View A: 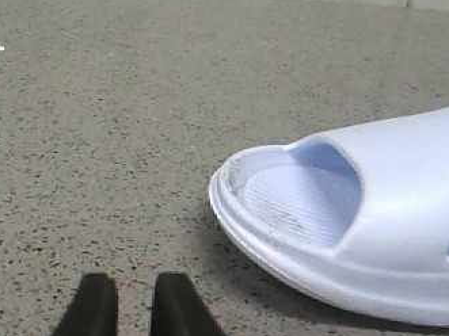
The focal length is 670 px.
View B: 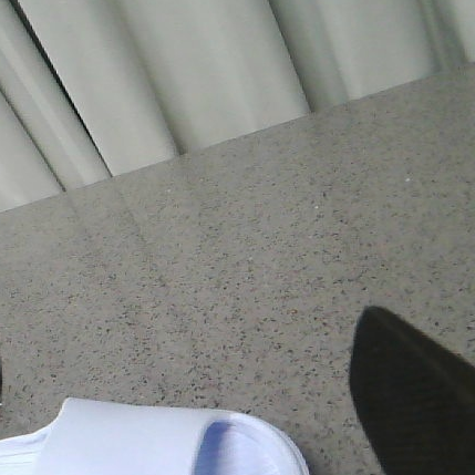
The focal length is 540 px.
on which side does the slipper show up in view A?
right
